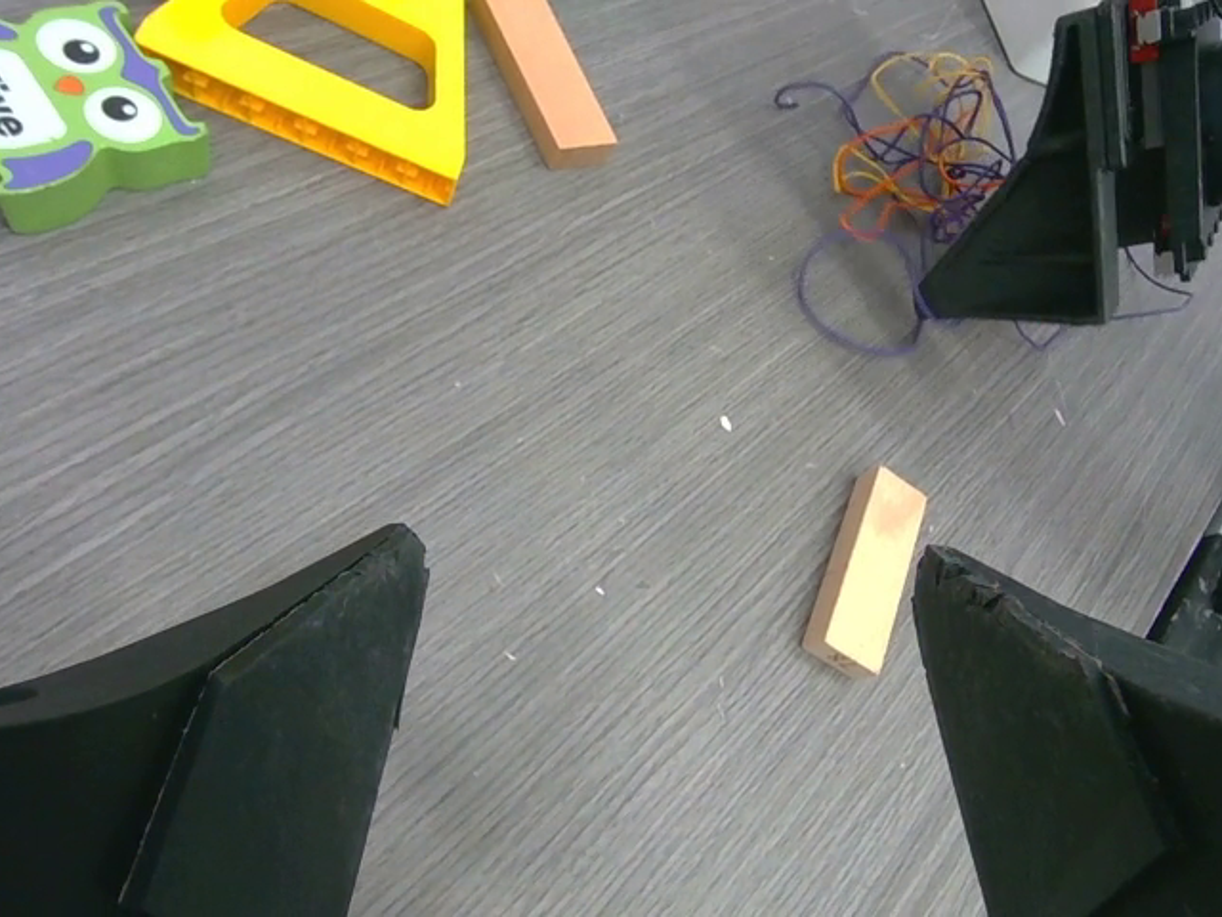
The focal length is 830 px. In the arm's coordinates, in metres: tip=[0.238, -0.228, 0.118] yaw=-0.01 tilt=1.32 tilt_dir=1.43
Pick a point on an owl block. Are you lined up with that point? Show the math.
Owl block: at (29, 119)
Going straight down, the gripper lands at: (513, 661)
Offset right in the picture ≈ -0.144 m
Offset up in the picture ≈ 0.124 m
Picture right, in the arm's axes = (cos(yaw), sin(yaw)) = (cos(-0.01), sin(-0.01)) = (1.000, -0.010)
Picture up, in the arm's axes = (-sin(yaw), cos(yaw)) = (0.010, 1.000)
Move = offset right · picture right + offset up · picture up = -0.144 · (1.000, -0.010) + 0.124 · (0.010, 1.000) = (-0.143, 0.125) m
Target = tip + move = (0.238, -0.228) + (-0.143, 0.125) = (0.095, -0.103) m
Length of the move = √((-0.143)² + 0.125²) = 0.190 m
Lined up (within 0.02 m)? 0.190 ≥ 0.02, so no
